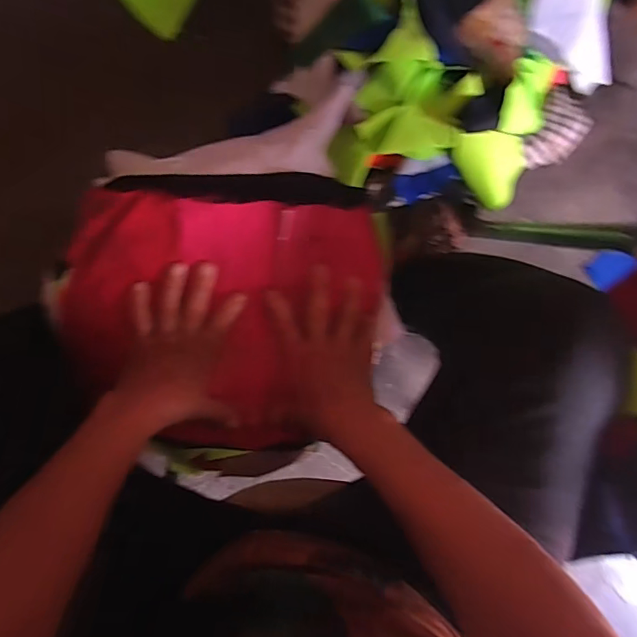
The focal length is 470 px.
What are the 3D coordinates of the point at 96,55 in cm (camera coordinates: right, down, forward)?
(-33.4, -39.4, 68.7)

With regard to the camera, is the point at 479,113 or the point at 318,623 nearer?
the point at 318,623

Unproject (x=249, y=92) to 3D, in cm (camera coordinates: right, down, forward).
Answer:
(-11.7, -37.8, 77.9)

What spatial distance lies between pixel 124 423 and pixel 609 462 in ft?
1.204

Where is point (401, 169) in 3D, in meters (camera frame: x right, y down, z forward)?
(0.116, -0.213, 0.677)

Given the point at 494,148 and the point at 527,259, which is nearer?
the point at 494,148

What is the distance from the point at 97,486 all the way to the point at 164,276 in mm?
204

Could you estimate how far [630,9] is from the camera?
0.766m

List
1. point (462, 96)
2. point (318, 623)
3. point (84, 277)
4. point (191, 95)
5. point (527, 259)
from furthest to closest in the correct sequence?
point (527, 259), point (191, 95), point (462, 96), point (84, 277), point (318, 623)

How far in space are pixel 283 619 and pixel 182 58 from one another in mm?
760

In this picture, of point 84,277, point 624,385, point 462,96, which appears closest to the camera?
point 624,385

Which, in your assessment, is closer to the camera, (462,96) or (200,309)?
(200,309)

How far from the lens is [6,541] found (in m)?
0.295

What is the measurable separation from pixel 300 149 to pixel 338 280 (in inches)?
5.38

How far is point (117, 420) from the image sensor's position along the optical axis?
36.7 centimetres

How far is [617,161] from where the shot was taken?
0.831 meters

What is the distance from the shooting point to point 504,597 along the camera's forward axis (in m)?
0.306

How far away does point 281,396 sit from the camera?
459mm

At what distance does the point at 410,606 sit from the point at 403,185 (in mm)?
532

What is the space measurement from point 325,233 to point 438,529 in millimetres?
269

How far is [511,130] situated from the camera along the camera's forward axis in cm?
66.2

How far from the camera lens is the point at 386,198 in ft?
2.339

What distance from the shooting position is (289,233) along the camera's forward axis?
441mm
